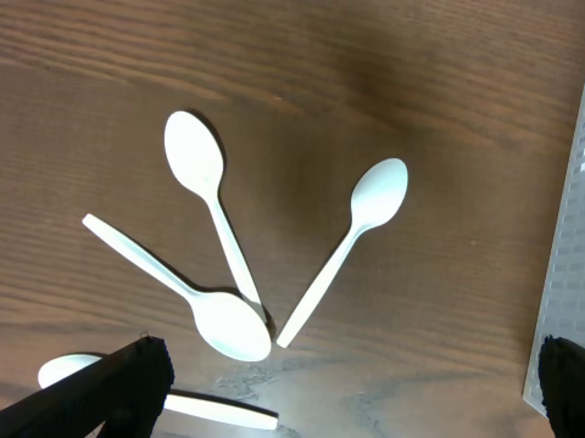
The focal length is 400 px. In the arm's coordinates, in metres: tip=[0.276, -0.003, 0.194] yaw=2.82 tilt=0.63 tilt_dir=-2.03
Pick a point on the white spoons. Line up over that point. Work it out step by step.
White spoons: pixel (195, 153)
Spot straight below the gripper: (320, 308)
Gap right in the image ~ -0.096 m
Gap up in the image ~ 0.114 m
Image right, in the arm's axes = (cos(yaw), sin(yaw)) = (cos(2.82), sin(2.82)) = (-0.949, 0.316)
Image up, in the arm's axes = (-sin(yaw), cos(yaw)) = (-0.316, -0.949)
Move = gap right * image right + gap up * image up = -0.096 * (-0.949, 0.316) + 0.114 * (-0.316, -0.949) = (0.055, -0.139) m
Target = tip + move = (0.276, -0.003) + (0.055, -0.139) = (0.331, -0.142) m
Distance to move = sqrt(0.055**2 + (-0.139)**2) = 0.149 m
Lined up already (within 0.02 m)? 0.149 >= 0.02, so no
